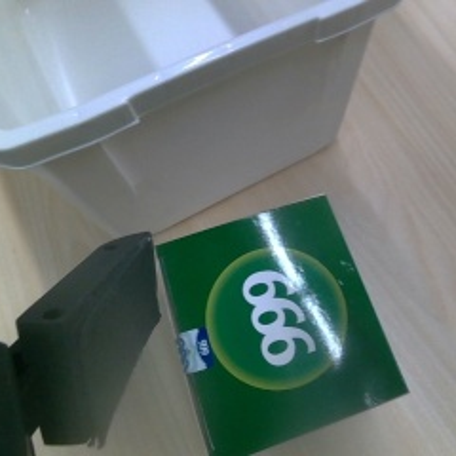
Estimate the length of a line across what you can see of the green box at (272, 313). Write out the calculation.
Actual size: about 8.1 cm
Opposite edges: (241, 220), (311, 429)
Size in the image = sqrt((311 - 241)^2 + (429 - 220)^2) = 220 px
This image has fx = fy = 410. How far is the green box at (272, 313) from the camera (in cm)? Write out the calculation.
Distance from the camera = focal length * actual size / size in the image = 410 * 8.1 / 220 = 15.1 cm
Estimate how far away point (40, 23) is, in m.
0.303
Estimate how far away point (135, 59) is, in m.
0.293
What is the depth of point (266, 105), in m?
0.180
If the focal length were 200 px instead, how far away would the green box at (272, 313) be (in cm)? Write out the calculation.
Distance from the camera = focal length * actual size / size in the image = 200 * 8.1 / 220 = 7.4 cm
